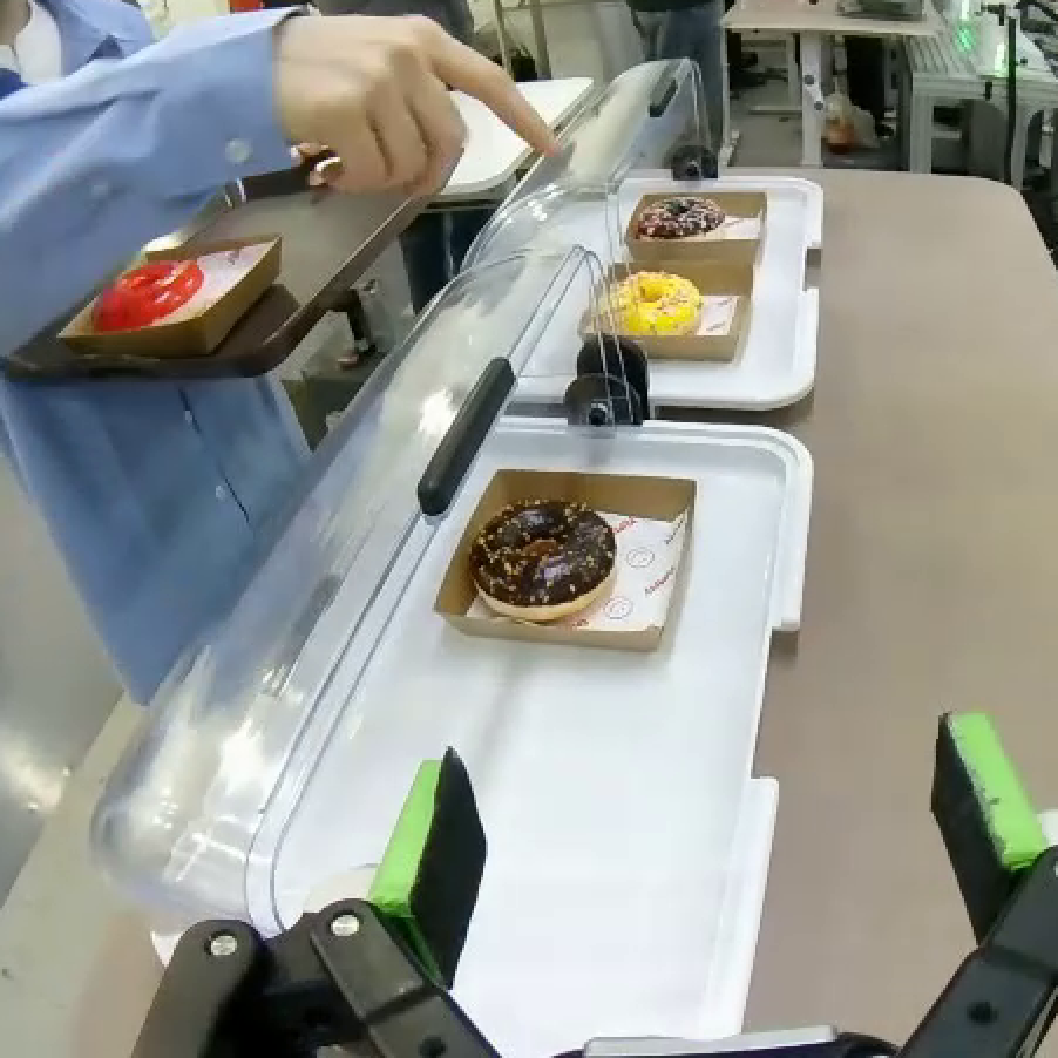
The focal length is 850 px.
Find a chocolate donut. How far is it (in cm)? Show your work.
Location: (543, 554)
Edge pixels: (470, 560), (613, 560)
Size in pixels = 613 - 470 = 143 px
Real size: about 8.9 cm
Distance from the camera = focal length * real size / size in pixels = 850 * 8.9 / 143 = 52.9 cm
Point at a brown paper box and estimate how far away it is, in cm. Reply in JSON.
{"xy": [646, 496], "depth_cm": 57.2}
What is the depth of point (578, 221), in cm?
56.1
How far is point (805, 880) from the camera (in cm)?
38.9
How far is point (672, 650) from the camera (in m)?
0.494
